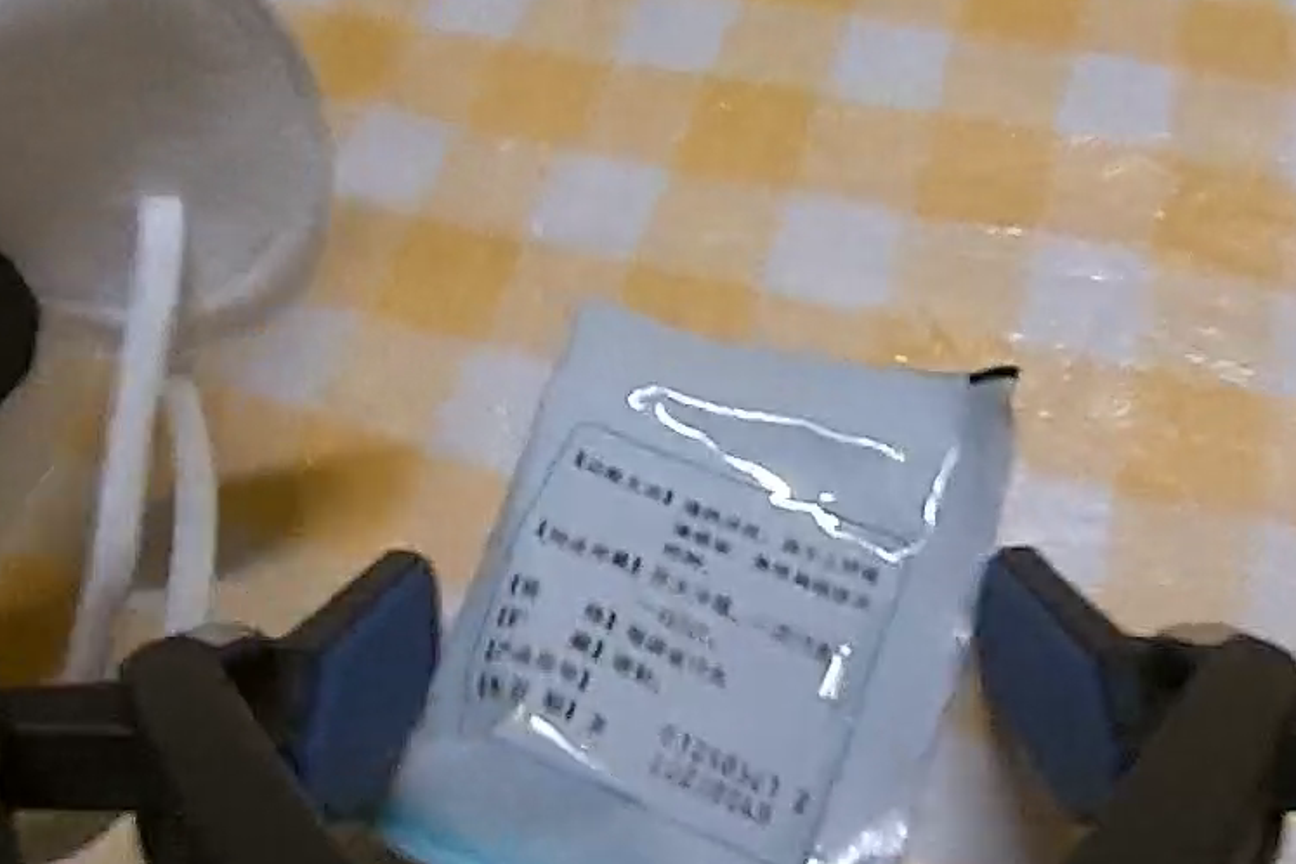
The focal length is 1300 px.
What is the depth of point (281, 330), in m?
0.197
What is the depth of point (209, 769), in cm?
7.1
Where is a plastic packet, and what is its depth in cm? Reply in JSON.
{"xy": [715, 616], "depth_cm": 15.0}
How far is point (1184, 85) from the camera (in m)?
0.210
